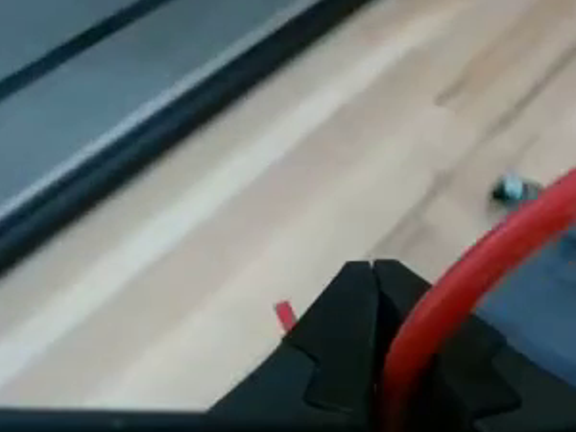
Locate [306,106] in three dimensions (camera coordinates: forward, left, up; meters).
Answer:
(0.419, -0.012, 0.074)

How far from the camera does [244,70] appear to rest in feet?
1.38

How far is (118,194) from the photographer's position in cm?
38.1

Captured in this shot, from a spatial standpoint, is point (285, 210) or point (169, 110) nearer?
point (285, 210)

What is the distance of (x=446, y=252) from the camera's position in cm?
35.1

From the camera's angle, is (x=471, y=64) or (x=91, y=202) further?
(x=471, y=64)

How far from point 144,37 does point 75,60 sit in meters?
0.20

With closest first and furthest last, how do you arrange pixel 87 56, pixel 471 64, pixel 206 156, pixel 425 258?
1. pixel 425 258
2. pixel 206 156
3. pixel 471 64
4. pixel 87 56

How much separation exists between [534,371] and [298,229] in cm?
29.8

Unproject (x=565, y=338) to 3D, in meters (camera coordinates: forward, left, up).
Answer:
(0.255, -0.114, -0.050)

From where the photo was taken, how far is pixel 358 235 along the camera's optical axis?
1.179 ft

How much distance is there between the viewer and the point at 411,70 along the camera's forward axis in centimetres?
43.6

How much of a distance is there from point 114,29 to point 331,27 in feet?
4.67

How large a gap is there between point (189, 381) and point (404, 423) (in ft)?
0.82

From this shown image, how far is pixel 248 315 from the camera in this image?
1.094 ft

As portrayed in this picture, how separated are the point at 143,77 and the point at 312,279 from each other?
1382mm

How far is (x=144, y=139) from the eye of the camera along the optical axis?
0.39 m

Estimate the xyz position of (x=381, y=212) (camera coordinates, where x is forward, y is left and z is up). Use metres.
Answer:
(0.368, -0.055, 0.003)

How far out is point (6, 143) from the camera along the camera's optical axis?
4.880 ft

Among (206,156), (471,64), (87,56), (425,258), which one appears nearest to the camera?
(425,258)

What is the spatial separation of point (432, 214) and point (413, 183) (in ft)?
0.08

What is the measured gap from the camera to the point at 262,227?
1.198 feet

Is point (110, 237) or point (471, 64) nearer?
point (110, 237)
